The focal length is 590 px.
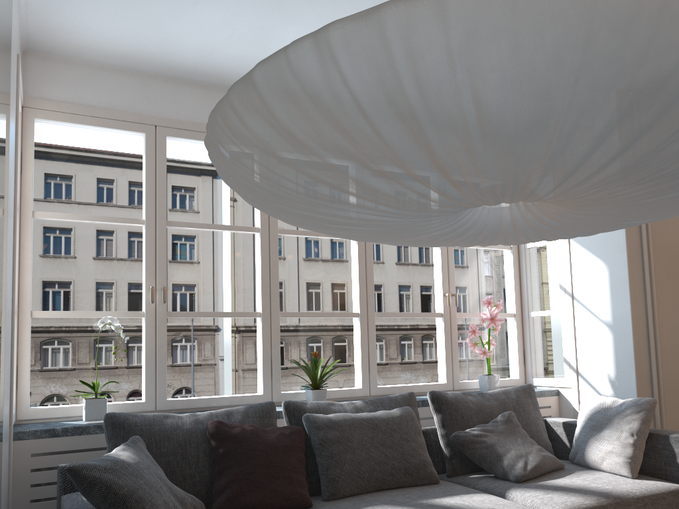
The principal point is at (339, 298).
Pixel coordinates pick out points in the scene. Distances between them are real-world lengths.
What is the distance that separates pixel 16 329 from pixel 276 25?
2021mm

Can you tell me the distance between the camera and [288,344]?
53694 mm

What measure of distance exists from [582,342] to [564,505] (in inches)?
66.7

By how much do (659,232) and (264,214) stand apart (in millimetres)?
2626

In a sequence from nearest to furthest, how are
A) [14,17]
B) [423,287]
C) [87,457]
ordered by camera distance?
[14,17] → [87,457] → [423,287]

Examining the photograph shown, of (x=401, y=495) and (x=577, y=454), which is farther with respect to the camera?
(x=577, y=454)

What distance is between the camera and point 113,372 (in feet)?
180

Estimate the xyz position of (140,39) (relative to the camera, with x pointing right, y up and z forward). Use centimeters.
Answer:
(-104, 136, 307)

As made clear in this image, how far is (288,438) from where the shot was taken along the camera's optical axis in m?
2.81

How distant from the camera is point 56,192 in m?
55.4

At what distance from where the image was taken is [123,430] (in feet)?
8.61

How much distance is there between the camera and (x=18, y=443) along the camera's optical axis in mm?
2697

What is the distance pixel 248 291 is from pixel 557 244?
168ft

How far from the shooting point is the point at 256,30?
302cm

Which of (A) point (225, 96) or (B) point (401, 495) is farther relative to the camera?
(B) point (401, 495)

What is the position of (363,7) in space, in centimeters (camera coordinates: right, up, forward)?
(11, 141, 284)

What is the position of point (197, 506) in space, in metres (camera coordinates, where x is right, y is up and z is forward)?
(-0.60, -0.87, 2.46)

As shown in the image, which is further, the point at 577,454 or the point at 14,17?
the point at 577,454

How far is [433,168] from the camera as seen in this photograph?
109 centimetres

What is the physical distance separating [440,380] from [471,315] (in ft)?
96.3

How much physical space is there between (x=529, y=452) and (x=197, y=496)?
1754 millimetres

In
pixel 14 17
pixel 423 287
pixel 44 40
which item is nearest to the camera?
pixel 14 17

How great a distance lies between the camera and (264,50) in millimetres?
3215
